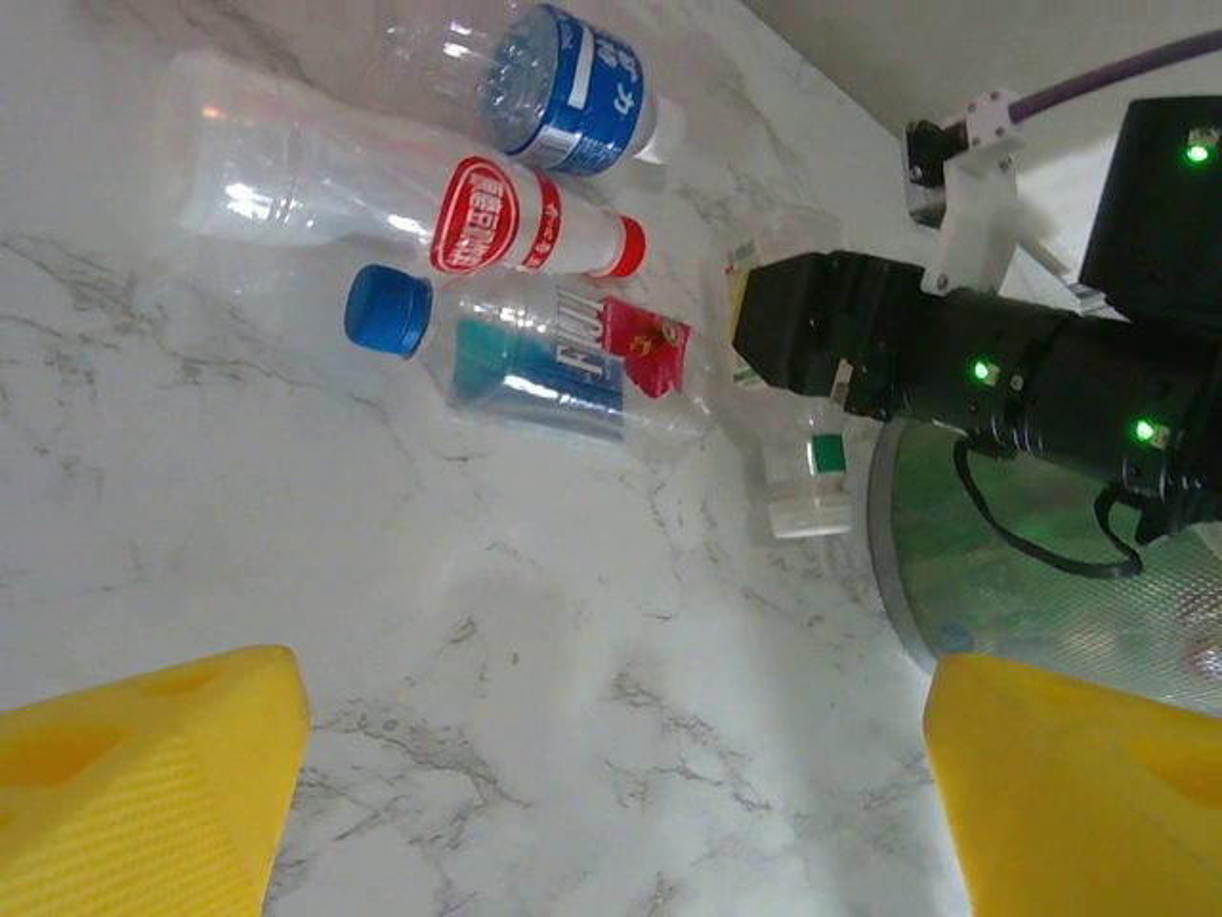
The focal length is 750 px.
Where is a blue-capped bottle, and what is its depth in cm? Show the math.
Position in the image: (545, 360)
Edges: (515, 421), (550, 277)
Span in pixels = √((550 − 515)² + (421 − 277)²) = 148 px
Physical span ≈ 6.0 cm
Depth = focal length × physical span / span in pixels = 750 × 6.0 / 148 = 30.4 cm
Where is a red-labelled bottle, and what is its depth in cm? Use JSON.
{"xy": [487, 211], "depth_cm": 28.1}
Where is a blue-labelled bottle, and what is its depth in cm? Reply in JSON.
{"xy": [568, 86], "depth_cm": 30.8}
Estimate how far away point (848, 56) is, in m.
0.557
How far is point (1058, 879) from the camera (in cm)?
6.9
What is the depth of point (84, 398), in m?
0.238
